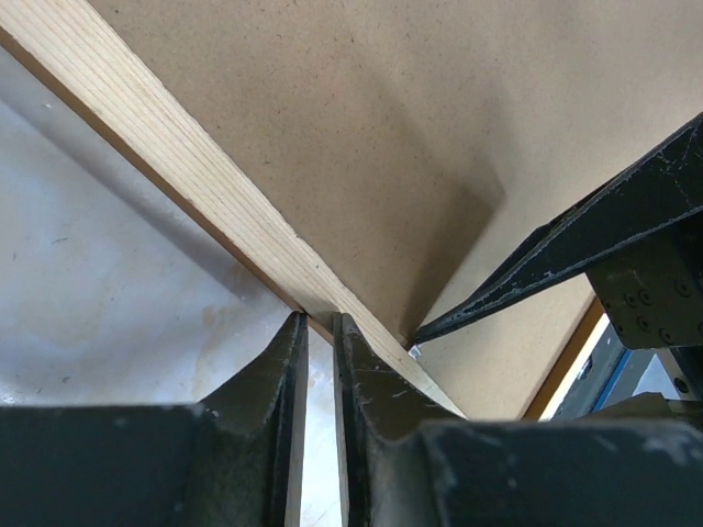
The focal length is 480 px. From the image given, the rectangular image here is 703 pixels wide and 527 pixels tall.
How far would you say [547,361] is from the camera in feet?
0.95

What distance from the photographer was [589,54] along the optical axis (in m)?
0.22

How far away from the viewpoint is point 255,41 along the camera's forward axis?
0.391 feet

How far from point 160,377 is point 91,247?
45 mm

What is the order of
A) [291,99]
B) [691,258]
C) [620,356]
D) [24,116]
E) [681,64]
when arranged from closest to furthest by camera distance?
[24,116] → [291,99] → [691,258] → [681,64] → [620,356]

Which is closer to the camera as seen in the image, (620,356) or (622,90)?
(622,90)

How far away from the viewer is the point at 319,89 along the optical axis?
0.443 ft

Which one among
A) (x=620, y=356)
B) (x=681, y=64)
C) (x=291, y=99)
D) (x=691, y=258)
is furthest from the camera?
(x=620, y=356)

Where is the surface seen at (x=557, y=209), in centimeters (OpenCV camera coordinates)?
(10.1, -2.7, 24.1)

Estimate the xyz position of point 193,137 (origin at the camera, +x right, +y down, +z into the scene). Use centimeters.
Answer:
(-3.5, -2.8, 10.3)

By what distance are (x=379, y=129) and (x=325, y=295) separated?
57mm

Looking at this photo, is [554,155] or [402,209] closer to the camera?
[402,209]

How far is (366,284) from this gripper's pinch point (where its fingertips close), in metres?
0.03

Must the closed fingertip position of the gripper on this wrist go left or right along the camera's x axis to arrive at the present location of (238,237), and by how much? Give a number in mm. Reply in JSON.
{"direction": "left", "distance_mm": 18}

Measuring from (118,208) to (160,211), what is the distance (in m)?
0.01

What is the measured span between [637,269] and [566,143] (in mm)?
81

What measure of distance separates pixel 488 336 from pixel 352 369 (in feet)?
0.50

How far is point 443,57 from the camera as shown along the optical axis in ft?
0.54

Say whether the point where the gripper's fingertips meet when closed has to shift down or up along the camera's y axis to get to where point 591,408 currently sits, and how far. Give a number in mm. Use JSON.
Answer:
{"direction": "down", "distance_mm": 93}

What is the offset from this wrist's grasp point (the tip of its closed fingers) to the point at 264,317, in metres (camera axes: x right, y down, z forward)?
(-0.019, -0.001, 0.007)

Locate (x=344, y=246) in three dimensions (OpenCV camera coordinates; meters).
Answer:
(-0.003, -0.006, 0.158)

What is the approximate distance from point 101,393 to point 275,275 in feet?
0.19

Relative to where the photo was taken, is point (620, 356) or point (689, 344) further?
point (620, 356)

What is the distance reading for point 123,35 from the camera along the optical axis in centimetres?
10.0

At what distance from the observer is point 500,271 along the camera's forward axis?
18.2 centimetres

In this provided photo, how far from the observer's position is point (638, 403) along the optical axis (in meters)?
0.19

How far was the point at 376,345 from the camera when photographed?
11.5cm
